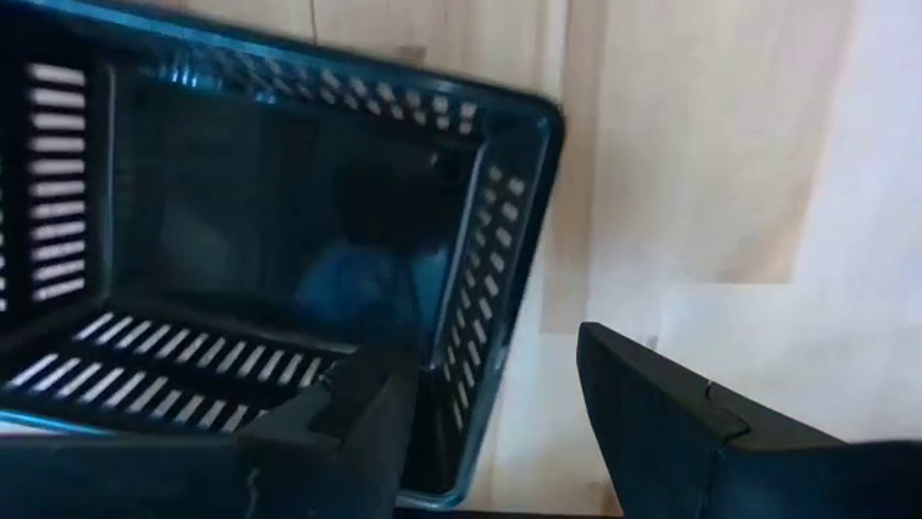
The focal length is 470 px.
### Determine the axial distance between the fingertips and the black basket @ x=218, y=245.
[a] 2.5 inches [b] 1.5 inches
a

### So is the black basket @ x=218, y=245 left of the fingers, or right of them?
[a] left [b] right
a

